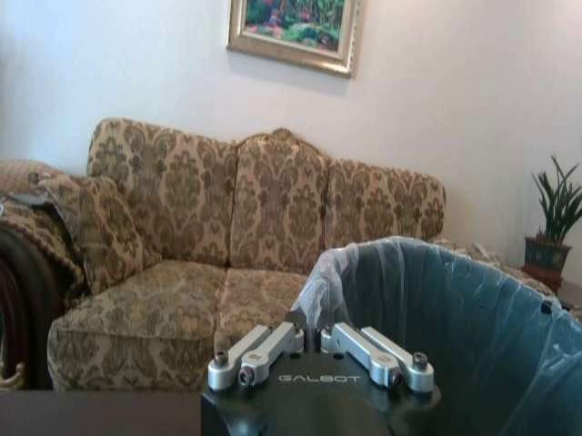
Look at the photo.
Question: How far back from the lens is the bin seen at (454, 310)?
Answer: The bin seen at (454, 310) lies at roughly 25.9 cm from the camera.

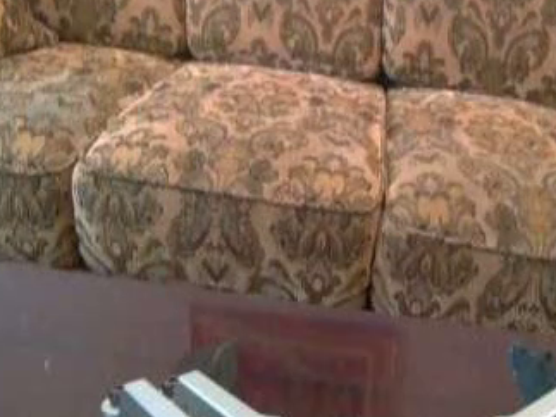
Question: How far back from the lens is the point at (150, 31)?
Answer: The point at (150, 31) lies at roughly 157.3 cm from the camera.

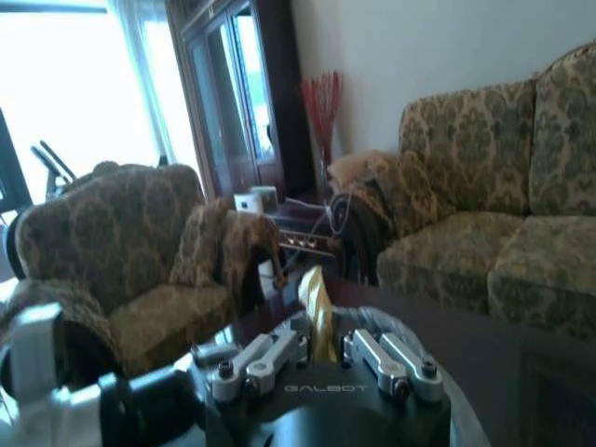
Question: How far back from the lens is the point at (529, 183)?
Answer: The point at (529, 183) lies at roughly 156.0 cm from the camera.

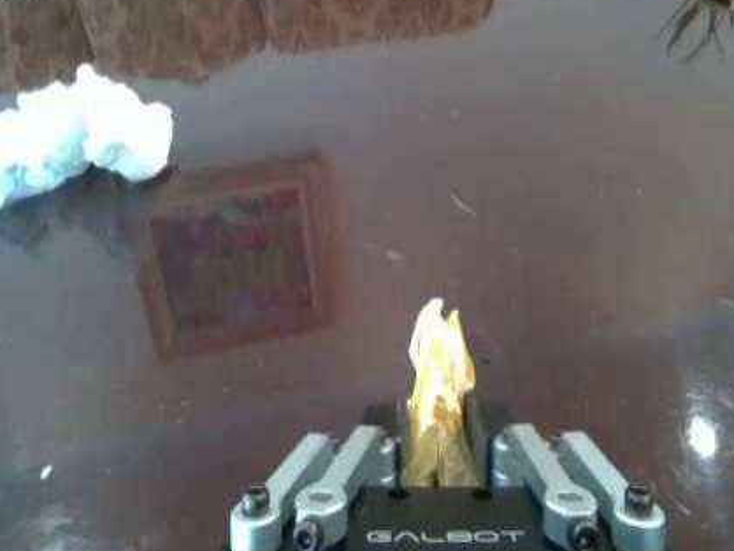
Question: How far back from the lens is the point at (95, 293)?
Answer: The point at (95, 293) lies at roughly 30.7 cm from the camera.

